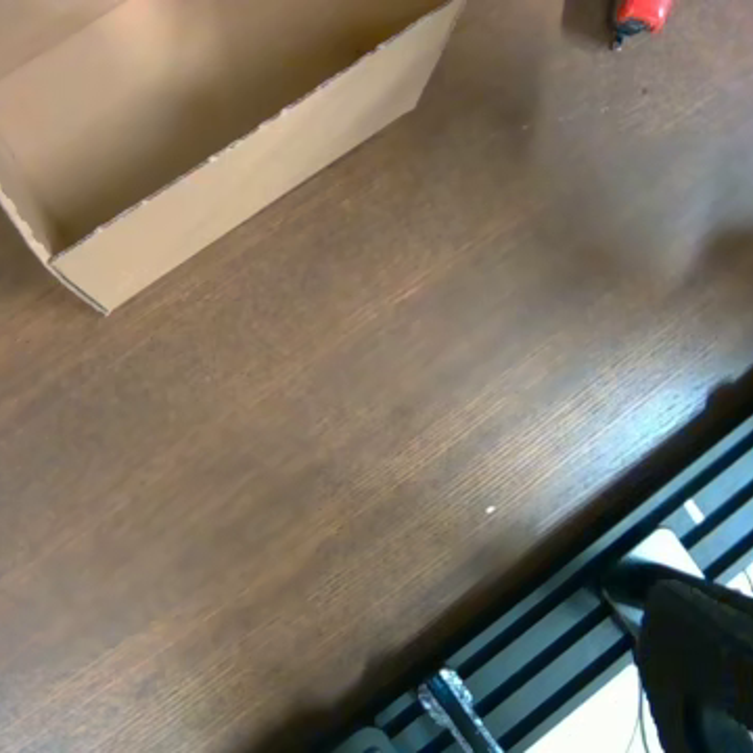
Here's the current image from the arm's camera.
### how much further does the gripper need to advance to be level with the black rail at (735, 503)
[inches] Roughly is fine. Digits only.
8

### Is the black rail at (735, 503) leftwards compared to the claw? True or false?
false

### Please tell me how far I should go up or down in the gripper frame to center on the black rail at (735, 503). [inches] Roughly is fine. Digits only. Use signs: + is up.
-5

